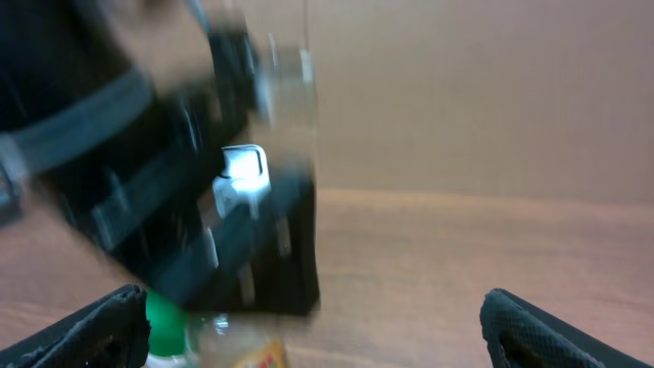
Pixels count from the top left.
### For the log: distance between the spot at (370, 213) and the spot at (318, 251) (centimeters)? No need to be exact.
14 cm.

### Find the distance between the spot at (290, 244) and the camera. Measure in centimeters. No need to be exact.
13 cm.

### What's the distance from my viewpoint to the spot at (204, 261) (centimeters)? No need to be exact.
10 cm.

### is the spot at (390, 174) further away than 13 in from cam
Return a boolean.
True

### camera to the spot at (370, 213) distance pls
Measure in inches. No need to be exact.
22 in.

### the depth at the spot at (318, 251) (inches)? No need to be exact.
18 in.

